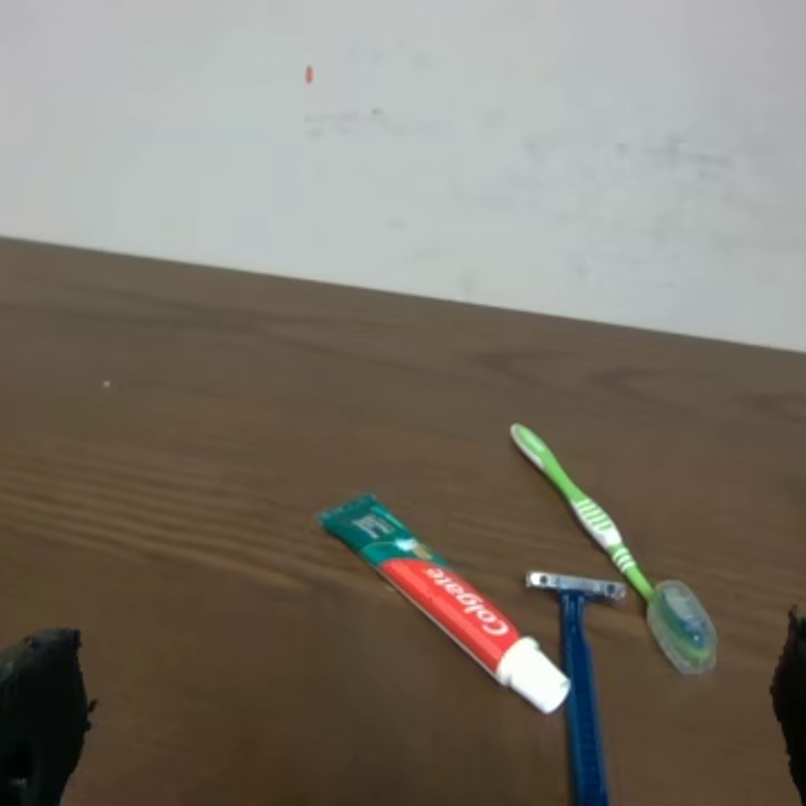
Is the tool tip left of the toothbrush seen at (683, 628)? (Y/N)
Y
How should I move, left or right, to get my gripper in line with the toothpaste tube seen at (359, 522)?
left
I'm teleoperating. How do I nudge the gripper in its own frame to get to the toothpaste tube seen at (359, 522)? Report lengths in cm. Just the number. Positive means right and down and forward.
[-2.9, 13.5, 22.1]
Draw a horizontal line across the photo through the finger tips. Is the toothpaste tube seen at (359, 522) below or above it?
above
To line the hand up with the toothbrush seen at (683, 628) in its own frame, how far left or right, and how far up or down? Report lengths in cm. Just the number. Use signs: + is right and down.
[11.4, 15.0]
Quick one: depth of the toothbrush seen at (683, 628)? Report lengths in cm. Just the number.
30.9
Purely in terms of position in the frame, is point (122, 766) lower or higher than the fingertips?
lower
